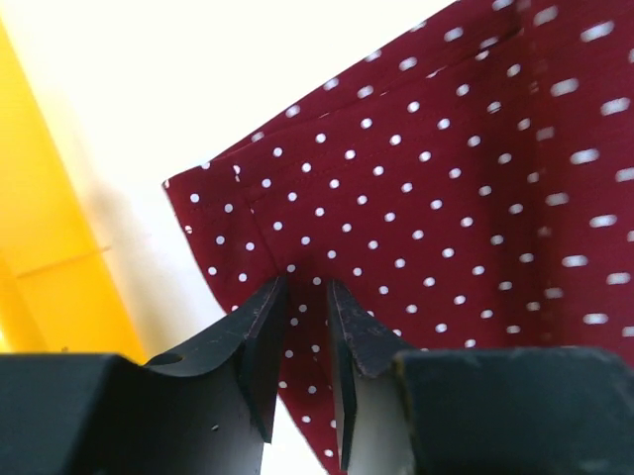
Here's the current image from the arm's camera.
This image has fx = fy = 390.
Compute the depth of point column 548, row 452 in camera coordinates. Use centimeters.
Answer:
Approx. 2.9 centimeters.
Find the depth of point column 57, row 139. Use centimeters.
Answer:
Approx. 17.0 centimeters.
Distance from camera to point column 525, row 71: does it exceed 8.2 centimeters? Reply YES or NO.
Answer:
YES.
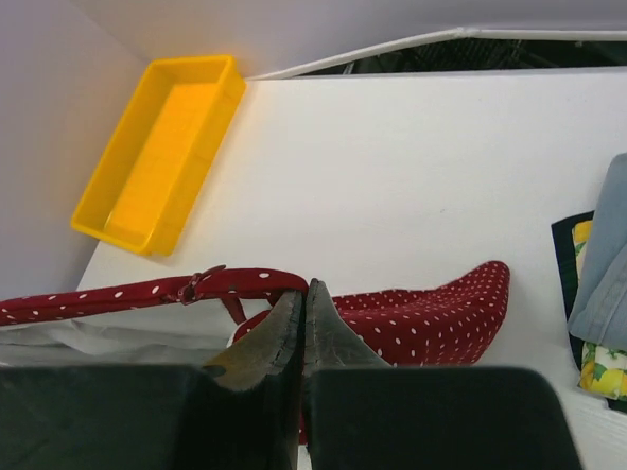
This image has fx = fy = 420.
Compute the depth of point column 427, row 7 in camera coordinates. Use centimeters.
Answer:
Approx. 54.9 centimeters.
Find the depth of point column 250, row 0. Use centimeters.
Answer:
Approx. 63.1 centimeters.
Distance from camera to point column 355, row 63: does it exceed 31 centimeters? Reply YES or NO.
Answer:
YES.
